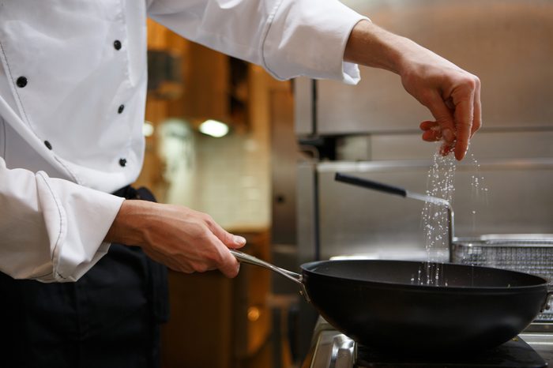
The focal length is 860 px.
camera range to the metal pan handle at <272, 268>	1.08 m
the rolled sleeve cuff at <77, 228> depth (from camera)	1.10 m
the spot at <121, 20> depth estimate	1.37 m
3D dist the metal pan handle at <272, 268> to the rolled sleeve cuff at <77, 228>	0.25 m
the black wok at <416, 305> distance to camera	0.99 m
